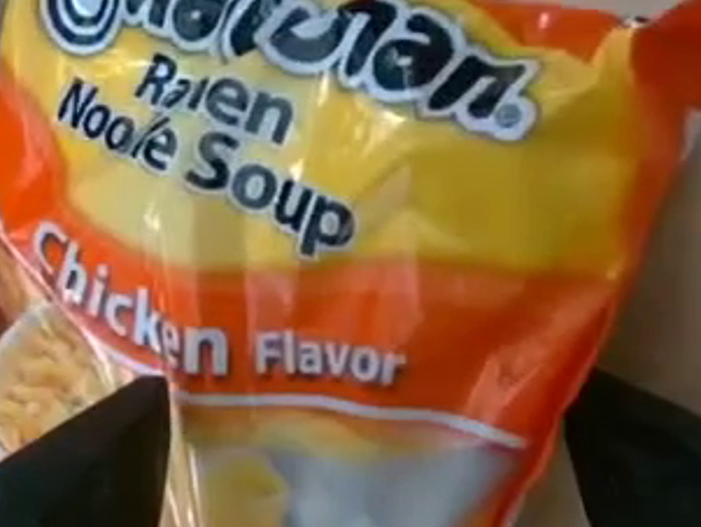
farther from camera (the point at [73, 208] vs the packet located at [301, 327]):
The point at [73, 208]
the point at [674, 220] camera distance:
110 millimeters
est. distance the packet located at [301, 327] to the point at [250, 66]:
39 millimeters
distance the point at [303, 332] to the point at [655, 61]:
55 millimeters
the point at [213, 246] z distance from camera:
108 millimeters
